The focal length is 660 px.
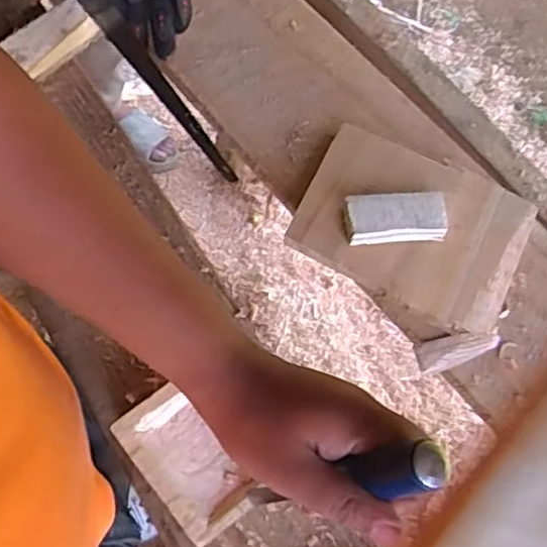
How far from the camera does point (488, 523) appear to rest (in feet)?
0.684

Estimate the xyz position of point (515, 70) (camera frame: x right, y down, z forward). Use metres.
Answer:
(0.910, -0.766, 2.505)

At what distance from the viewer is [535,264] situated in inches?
24.88

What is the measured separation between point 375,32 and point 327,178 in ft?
0.709

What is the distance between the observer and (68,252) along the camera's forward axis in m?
0.324

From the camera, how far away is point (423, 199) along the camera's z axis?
59.6 centimetres

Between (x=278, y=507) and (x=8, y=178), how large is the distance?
0.353 metres

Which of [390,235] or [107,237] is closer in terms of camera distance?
[107,237]

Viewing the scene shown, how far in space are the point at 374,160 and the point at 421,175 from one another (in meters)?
0.046

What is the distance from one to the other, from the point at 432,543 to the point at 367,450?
0.125m

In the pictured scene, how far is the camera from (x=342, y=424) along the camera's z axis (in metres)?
0.338

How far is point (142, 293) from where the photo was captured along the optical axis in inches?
13.21

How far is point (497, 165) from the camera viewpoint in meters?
0.704

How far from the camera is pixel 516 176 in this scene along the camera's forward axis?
0.698 metres

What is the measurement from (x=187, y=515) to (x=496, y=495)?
328 millimetres

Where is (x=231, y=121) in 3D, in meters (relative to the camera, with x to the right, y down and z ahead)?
(-0.042, -0.152, 0.662)

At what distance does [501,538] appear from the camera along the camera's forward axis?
0.206m

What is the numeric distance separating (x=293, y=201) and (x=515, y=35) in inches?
87.47

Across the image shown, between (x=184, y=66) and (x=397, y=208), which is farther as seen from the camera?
(x=184, y=66)

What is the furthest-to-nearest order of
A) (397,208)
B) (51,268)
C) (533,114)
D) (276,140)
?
(533,114) → (276,140) → (397,208) → (51,268)

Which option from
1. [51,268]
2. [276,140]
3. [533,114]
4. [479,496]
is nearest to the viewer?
[479,496]

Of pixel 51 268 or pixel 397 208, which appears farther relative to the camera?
pixel 397 208

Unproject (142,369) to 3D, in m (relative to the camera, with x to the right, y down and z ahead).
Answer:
(-0.113, 0.083, 0.571)
